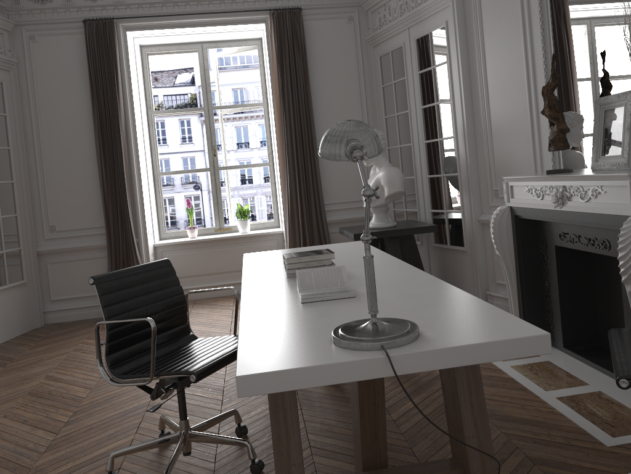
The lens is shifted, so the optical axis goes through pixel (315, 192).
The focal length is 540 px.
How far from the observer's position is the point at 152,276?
262cm

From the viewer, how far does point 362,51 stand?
6.13m

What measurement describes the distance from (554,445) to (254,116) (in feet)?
25.6

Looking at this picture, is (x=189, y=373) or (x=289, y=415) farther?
(x=189, y=373)

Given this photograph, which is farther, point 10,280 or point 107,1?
point 107,1

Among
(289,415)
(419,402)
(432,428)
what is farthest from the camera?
(419,402)

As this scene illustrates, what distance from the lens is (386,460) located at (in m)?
1.98

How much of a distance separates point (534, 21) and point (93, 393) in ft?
13.1

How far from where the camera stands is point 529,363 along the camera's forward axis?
334 centimetres

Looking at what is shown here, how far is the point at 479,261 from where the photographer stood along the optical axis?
183 inches

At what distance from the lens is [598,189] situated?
2794 mm

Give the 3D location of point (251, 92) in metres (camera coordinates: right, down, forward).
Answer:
(-1.12, -1.75, 9.49)

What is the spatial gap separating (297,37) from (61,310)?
3844 mm

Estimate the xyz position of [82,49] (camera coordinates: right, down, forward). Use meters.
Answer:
(-2.47, -1.51, 5.76)

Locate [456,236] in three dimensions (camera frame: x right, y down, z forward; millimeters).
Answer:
(1280, 399, 4951)

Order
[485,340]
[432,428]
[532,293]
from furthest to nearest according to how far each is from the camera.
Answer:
[532,293] > [432,428] > [485,340]

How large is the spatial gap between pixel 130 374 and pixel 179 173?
4482mm

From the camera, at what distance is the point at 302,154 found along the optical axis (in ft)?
19.4

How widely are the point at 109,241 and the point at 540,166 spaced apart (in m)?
4.23

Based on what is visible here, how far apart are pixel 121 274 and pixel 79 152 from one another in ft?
12.3

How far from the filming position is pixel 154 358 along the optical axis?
7.11 feet

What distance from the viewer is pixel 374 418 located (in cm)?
193

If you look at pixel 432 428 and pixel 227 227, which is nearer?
pixel 432 428
